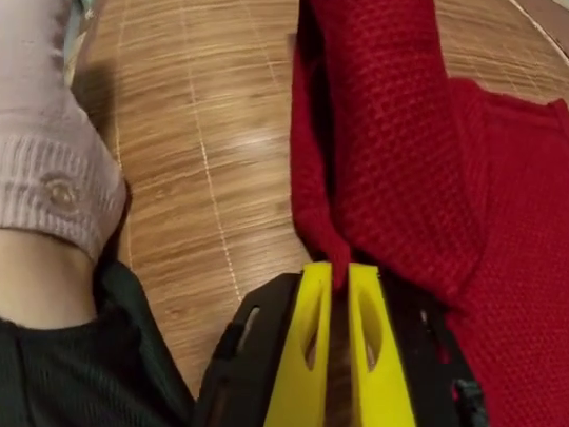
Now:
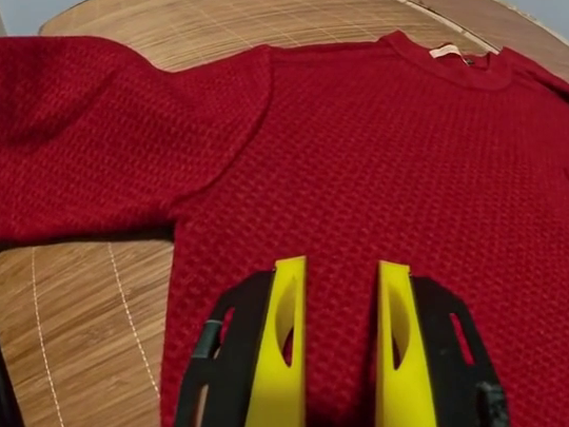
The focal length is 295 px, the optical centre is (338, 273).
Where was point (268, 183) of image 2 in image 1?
[494, 274]
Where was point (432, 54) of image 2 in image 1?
out of view
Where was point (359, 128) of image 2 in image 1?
[544, 224]
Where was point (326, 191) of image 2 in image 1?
[525, 289]
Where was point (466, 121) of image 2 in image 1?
out of view
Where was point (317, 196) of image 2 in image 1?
[521, 293]
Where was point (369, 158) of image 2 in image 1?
[549, 261]
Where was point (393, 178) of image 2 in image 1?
[559, 283]
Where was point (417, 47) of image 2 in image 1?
out of view
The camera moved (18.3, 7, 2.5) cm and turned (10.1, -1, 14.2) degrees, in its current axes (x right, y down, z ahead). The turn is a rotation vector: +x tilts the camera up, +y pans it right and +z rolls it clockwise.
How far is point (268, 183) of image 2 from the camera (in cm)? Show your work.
In image 1: (494, 274)
Lens distortion: too large to triangulate
Estimated depth ≈ 19.7 cm
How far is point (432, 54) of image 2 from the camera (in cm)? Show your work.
In image 1: out of view, so can't triangulate
Estimated depth ≈ 32.7 cm
